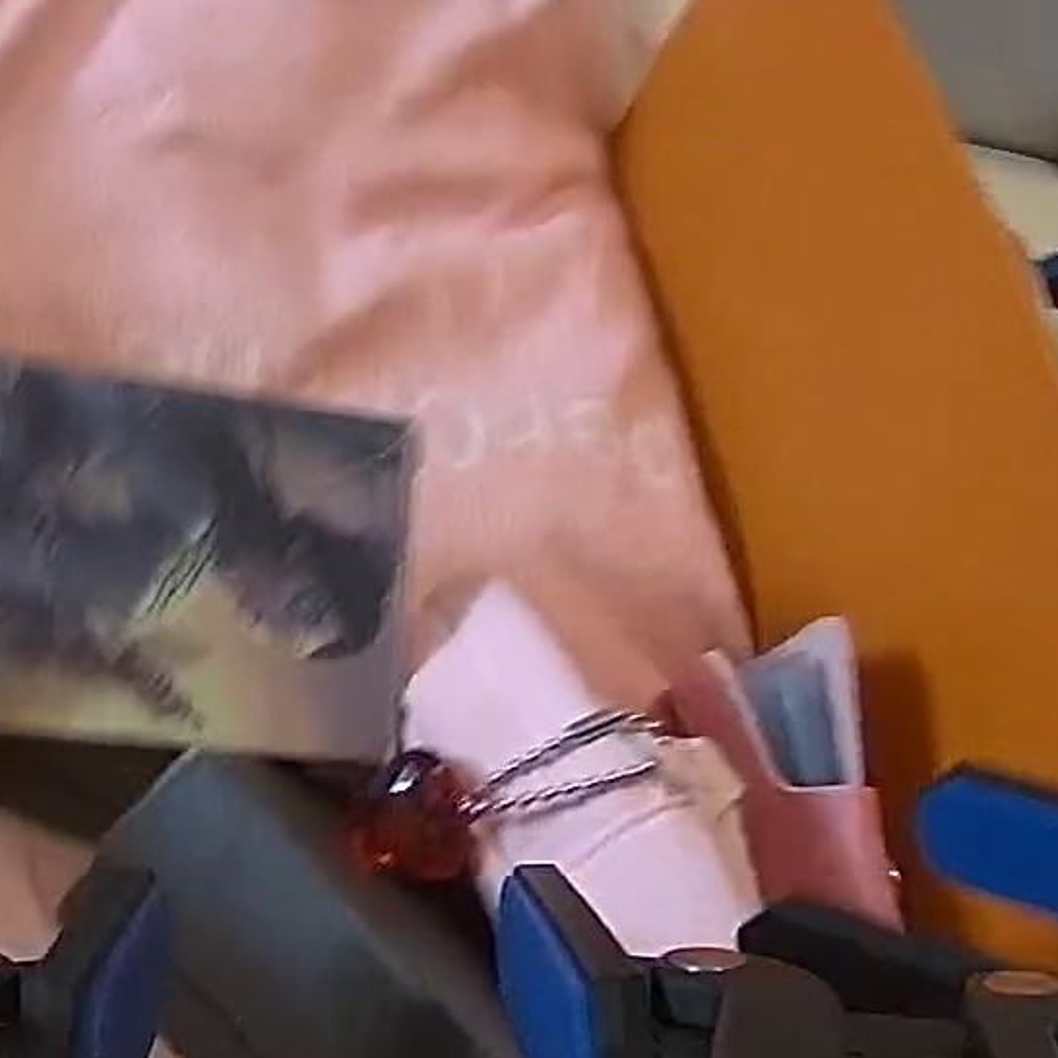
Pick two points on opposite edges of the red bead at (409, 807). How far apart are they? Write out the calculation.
True size ≈ 2.0 cm
Opposite edges: (409, 750), (409, 880)
Apparent size = 880 − 750 = 130 px
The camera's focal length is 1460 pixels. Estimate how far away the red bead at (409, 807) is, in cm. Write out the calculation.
Distance from the camera = focal length × true size / apparent size = 1460 × 2.0 / 130 = 22.5 cm
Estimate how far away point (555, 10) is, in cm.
36.9
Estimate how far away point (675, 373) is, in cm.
36.7
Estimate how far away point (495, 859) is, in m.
0.213
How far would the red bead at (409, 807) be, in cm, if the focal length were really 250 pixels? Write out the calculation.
Distance from the camera = focal length × true size / apparent size = 250 × 2.0 / 130 = 3.8 cm
